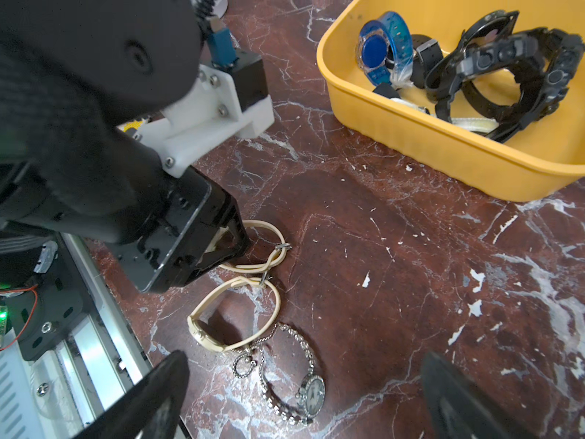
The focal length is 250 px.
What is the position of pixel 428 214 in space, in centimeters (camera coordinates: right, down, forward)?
(12.4, -0.4, 22.0)

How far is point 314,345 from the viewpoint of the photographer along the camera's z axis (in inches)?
7.95

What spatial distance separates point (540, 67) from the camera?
0.642 ft

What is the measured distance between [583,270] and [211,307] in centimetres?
30.5

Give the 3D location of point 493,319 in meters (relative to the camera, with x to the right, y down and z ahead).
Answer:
(0.153, 0.071, 0.181)

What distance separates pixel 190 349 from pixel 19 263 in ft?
0.657

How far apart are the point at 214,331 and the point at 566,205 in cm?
31.5

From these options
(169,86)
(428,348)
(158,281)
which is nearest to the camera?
(169,86)

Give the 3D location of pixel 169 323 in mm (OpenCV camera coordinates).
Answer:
(-115, 91, 236)

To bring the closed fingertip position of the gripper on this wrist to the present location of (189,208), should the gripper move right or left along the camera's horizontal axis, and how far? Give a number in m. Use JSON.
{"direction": "left", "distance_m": 0.061}

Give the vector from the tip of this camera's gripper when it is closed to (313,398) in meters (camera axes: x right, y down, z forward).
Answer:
(0.011, 0.073, 0.088)

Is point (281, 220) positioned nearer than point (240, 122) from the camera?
No

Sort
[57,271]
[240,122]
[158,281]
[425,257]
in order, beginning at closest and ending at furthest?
[158,281] < [240,122] < [425,257] < [57,271]

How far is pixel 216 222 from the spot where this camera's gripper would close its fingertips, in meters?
0.095

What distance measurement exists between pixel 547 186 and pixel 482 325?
0.106 metres

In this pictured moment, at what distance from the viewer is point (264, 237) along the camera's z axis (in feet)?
0.812

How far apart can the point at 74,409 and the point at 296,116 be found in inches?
13.41

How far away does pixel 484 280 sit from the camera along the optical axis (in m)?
0.192

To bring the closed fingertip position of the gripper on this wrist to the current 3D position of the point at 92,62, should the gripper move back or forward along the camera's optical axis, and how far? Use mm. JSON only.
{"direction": "back", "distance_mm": 41}

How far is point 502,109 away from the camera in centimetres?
21.8

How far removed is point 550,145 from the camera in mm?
214

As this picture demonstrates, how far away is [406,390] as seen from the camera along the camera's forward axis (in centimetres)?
17.7

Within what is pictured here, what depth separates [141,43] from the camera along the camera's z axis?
0.206ft

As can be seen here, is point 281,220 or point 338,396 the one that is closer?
point 338,396

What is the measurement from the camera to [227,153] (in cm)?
30.0

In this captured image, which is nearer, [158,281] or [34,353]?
[158,281]

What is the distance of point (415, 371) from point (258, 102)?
21.2 cm
